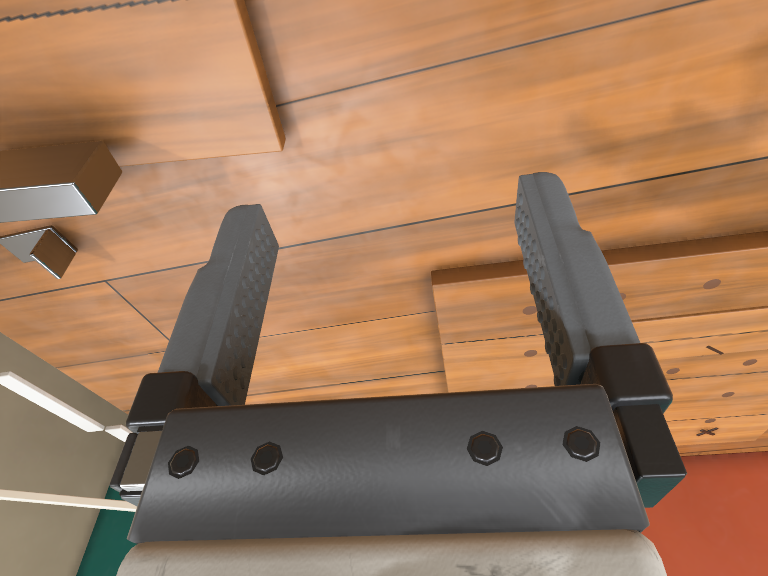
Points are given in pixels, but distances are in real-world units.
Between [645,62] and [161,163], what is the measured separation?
0.377 meters

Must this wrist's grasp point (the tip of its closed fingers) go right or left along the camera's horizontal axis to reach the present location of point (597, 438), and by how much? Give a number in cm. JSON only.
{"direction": "right", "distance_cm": 2.7}

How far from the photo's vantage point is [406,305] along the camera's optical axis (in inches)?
20.98

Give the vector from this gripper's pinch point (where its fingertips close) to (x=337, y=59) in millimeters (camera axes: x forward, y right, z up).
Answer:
(192, -34, 138)

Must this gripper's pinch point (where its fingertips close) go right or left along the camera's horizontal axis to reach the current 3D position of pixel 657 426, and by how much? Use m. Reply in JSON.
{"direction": "right", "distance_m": 0.042}

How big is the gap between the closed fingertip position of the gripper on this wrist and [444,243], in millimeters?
334

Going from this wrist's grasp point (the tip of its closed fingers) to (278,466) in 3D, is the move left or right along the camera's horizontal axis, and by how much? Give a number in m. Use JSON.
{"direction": "left", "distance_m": 0.017}

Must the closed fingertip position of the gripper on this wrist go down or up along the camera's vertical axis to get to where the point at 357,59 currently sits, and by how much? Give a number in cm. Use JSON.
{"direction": "up", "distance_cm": 13.8}

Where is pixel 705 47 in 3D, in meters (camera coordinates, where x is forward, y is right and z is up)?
(0.315, 0.219, 0.164)

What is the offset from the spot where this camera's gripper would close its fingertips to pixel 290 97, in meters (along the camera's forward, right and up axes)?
(0.213, -0.071, 0.120)

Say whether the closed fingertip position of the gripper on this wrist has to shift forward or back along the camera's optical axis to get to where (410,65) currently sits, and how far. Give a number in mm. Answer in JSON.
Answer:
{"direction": "forward", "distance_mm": 195}

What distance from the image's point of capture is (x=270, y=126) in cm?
34.0

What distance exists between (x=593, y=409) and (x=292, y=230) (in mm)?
402

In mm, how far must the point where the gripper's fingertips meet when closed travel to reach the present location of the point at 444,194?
293

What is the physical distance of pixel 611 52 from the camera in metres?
0.317

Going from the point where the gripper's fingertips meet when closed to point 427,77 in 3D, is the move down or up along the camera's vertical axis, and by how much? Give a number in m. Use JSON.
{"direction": "up", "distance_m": 0.129}

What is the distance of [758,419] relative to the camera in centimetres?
71.7

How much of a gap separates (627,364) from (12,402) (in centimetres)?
179.7

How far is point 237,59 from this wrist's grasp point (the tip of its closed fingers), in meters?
0.238

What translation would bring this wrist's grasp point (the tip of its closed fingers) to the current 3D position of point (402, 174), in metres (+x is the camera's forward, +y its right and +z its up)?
(0.266, 0.014, 0.076)
